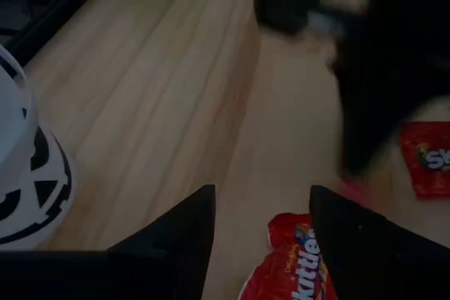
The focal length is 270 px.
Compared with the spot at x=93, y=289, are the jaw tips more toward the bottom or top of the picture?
top

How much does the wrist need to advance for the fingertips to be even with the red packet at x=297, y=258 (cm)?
4.4

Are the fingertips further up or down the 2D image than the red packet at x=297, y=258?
up

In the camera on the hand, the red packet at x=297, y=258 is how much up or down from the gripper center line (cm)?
down: 6.8

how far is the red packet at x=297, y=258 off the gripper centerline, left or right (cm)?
right: 2.6

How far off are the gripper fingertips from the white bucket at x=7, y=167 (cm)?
15.1

